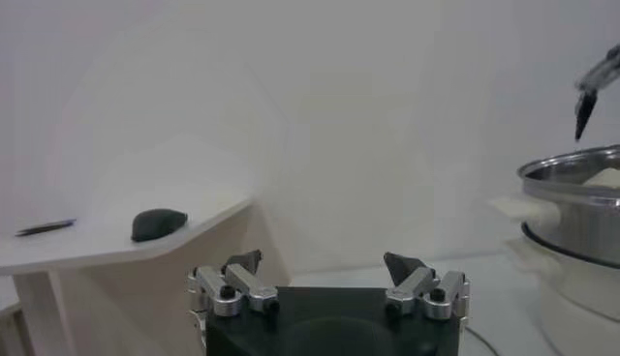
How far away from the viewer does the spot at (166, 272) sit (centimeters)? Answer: 86.8 cm
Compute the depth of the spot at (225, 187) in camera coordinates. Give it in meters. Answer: 0.782 m
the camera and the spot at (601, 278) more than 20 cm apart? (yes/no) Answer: yes
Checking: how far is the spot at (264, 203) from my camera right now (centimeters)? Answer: 76.8 cm
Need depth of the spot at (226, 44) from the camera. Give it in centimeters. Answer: 71.3 cm
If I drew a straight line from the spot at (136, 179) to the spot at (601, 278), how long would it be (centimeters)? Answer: 91.2 cm
